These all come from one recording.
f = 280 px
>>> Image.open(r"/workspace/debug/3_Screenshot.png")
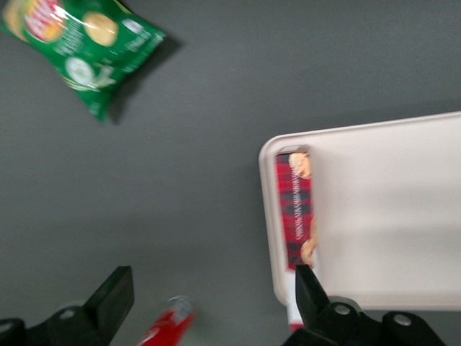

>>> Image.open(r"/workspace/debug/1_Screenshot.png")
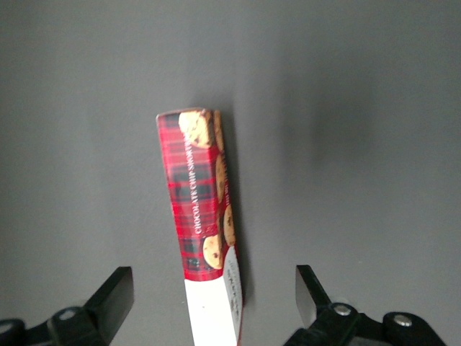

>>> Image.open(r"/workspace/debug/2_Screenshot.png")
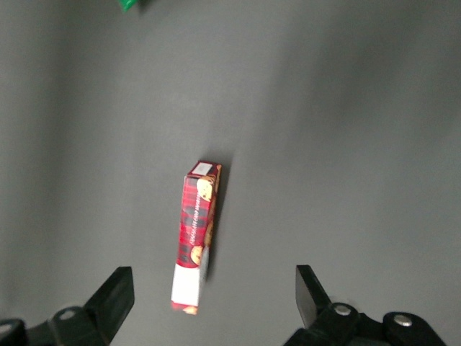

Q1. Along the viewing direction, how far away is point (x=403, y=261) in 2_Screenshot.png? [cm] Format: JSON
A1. {"estimate_cm": 51}

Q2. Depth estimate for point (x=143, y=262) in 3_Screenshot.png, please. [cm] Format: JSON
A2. {"estimate_cm": 49}

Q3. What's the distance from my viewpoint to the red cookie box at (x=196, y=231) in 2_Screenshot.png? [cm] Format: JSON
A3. {"estimate_cm": 41}

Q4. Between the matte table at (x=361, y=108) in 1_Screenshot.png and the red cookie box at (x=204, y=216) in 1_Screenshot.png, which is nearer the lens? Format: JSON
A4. {"estimate": "red cookie box"}

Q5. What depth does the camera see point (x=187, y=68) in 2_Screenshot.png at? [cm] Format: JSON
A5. {"estimate_cm": 42}

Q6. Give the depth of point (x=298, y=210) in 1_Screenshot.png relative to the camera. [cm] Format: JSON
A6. {"estimate_cm": 32}

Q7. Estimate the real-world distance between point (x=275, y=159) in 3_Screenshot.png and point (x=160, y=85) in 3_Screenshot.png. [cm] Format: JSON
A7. {"estimate_cm": 22}

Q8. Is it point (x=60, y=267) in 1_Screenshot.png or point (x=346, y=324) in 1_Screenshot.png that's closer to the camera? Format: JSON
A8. {"estimate": "point (x=346, y=324) in 1_Screenshot.png"}

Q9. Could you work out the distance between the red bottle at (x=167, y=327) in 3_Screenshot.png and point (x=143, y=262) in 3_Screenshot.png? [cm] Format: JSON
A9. {"estimate_cm": 12}

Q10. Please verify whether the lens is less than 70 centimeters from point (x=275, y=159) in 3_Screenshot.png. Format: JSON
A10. {"estimate": true}

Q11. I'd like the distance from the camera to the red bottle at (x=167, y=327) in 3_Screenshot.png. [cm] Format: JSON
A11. {"estimate_cm": 42}

